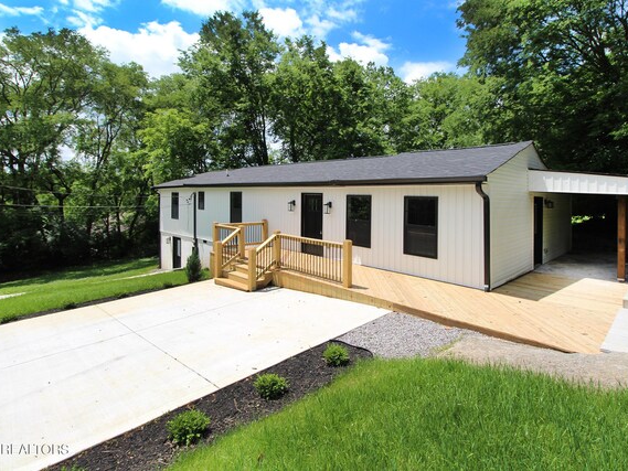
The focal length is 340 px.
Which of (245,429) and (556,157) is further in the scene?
(556,157)

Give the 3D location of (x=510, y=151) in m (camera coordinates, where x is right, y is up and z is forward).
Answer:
(4.73, 2.02, 8.11)

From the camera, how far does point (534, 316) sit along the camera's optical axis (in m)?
5.53

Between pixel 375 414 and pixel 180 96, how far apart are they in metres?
28.1

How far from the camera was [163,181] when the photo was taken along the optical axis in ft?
79.4

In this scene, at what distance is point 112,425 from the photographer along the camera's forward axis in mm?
3458

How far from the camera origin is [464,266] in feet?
23.7

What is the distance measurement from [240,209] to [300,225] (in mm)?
3565

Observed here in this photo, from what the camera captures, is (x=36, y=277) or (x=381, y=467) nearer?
(x=381, y=467)

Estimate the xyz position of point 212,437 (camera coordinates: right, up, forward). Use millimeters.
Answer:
(-934, -1863, 3181)

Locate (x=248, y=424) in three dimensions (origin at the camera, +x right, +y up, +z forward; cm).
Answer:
(-63, -182, 332)

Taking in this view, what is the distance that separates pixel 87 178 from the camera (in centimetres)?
2539

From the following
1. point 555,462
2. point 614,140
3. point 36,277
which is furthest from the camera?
point 36,277

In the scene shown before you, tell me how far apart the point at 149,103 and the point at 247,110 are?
7.14m

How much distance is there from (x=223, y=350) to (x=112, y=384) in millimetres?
1425

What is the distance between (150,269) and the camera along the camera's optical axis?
2007cm

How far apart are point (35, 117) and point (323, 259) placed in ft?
79.4

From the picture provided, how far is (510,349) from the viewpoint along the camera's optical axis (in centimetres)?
431

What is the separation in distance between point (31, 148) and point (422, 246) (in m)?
26.1

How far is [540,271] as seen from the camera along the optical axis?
8.80 metres

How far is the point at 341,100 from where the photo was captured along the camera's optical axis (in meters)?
24.3

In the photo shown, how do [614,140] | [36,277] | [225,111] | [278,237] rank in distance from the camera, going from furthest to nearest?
[225,111], [36,277], [614,140], [278,237]
